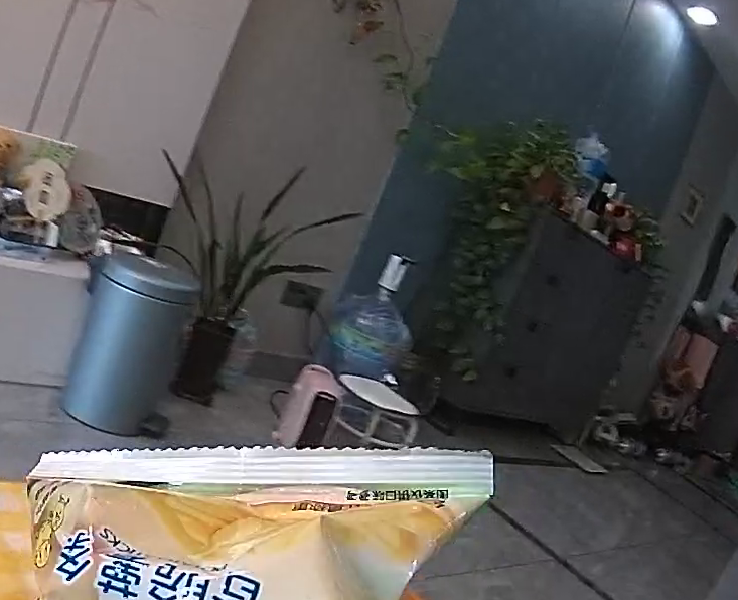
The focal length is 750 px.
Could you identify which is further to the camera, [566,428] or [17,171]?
[566,428]

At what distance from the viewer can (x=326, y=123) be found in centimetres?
239.2

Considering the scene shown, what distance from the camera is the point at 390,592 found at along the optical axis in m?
0.11

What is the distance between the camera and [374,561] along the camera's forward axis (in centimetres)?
11.5

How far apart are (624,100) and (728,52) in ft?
3.15

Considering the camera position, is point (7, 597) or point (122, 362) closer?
point (7, 597)

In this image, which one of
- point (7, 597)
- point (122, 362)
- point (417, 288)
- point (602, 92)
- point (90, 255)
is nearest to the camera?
point (7, 597)

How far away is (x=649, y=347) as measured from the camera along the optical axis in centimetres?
444.1

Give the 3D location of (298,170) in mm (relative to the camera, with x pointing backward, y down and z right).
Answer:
(-2354, -409, -211)

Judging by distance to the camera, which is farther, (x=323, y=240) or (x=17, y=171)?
(x=323, y=240)

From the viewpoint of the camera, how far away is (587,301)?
322.9cm

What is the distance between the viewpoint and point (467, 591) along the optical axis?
1688 mm

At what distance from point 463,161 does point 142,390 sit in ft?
4.96

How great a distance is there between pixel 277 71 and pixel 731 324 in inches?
159.48

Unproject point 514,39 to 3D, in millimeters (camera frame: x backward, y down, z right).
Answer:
(-2828, -1031, 600)

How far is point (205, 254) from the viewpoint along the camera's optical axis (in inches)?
84.06

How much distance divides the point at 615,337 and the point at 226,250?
2.09 m

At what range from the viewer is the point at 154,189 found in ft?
6.77

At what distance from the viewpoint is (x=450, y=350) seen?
2.90 meters

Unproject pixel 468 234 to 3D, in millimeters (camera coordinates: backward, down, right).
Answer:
(-2873, -256, 383)

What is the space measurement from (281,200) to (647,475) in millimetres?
2745

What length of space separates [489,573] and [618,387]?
103.51 inches

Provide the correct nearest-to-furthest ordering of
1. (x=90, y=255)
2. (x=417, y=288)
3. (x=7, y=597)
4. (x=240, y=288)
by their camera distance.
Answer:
(x=7, y=597)
(x=90, y=255)
(x=240, y=288)
(x=417, y=288)
